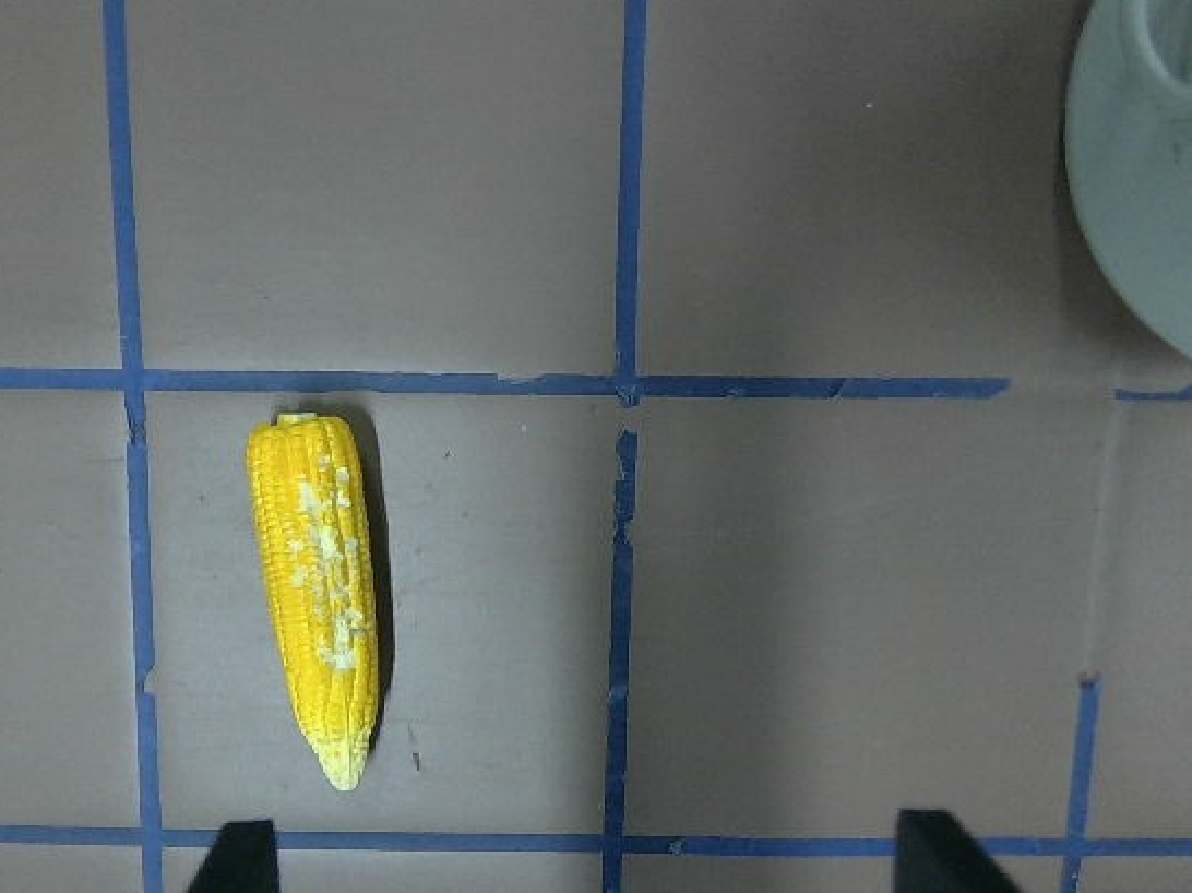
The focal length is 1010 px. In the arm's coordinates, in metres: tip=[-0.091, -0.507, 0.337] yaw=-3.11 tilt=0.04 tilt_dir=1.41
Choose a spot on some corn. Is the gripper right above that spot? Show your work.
Corn: at (302, 461)
Going straight down, the gripper lands at: (530, 491)
Error right in the picture ≈ -0.105 m
Error up in the picture ≈ 0.020 m
Picture right, in the arm's axes = (cos(yaw), sin(yaw)) = (cos(-3.11), sin(-3.11)) = (-1.000, -0.032)
Picture up, in the arm's axes = (-sin(yaw), cos(yaw)) = (0.032, -1.000)
Move = error right * picture right + error up * picture up = -0.105 * (-1.000, -0.032) + 0.020 * (0.032, -1.000) = (0.106, -0.017) m
Goal = tip + move = (-0.091, -0.507) + (0.106, -0.017) = (0.015, -0.524) m
Length of the move = sqrt(0.106^2 + (-0.017)^2) = 0.107 m
Lined up (within 0.02 m)? 0.107 >= 0.02, so no
